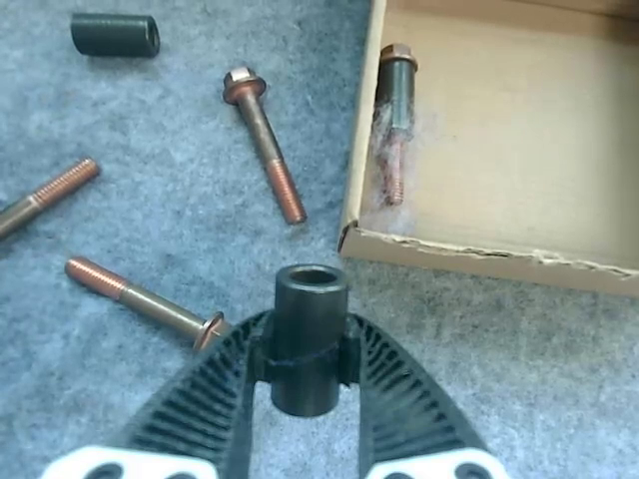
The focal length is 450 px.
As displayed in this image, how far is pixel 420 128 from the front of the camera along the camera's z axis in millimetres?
217

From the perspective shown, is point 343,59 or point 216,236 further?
point 343,59

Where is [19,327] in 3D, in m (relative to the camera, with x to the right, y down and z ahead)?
(-0.128, 0.036, 0.185)

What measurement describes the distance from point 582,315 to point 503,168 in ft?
0.249

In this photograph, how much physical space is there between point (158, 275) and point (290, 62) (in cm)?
12.0

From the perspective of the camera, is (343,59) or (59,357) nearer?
(59,357)

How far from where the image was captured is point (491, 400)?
0.628ft

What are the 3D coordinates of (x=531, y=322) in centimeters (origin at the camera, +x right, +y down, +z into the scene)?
(8.9, 3.7, 20.1)

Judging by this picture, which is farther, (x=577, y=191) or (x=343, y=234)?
(x=577, y=191)

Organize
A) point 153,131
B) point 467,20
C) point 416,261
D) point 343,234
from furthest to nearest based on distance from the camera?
point 467,20, point 153,131, point 416,261, point 343,234

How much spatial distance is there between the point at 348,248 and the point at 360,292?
0.025 metres

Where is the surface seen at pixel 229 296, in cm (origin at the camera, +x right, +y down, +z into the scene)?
(-4.4, 2.5, 19.4)

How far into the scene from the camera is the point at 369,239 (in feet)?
0.523

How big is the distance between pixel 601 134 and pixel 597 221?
4.6 cm

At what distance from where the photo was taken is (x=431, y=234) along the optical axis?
0.205m

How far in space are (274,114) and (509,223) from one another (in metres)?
0.122

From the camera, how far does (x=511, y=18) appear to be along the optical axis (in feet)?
0.773

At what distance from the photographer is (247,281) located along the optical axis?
196 mm

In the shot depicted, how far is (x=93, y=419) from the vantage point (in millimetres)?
178

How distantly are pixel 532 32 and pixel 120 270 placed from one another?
23.3 cm

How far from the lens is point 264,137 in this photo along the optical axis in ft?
0.666

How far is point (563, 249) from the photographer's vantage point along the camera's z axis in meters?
0.208

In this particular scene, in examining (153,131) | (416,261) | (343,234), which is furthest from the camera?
(153,131)
